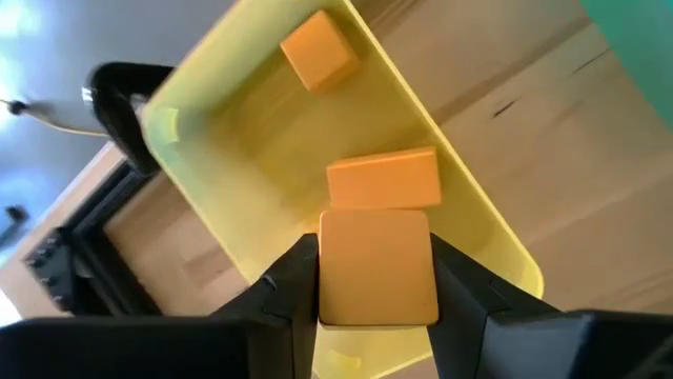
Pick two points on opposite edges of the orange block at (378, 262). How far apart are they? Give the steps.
Real size ≈ 3.0 cm
Edges: (378, 210), (378, 324)
Apparent size = 324 − 210 = 114 px
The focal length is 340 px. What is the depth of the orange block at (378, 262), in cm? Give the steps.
Depth = focal length × real size ÷ apparent size = 340 × 3.0 ÷ 114 = 8.9 cm
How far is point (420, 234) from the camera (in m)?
0.093
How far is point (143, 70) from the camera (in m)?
0.253
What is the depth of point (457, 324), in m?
0.074
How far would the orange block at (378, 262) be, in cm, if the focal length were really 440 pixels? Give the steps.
Depth = focal length × real size ÷ apparent size = 440 × 3.0 ÷ 114 = 11.6 cm
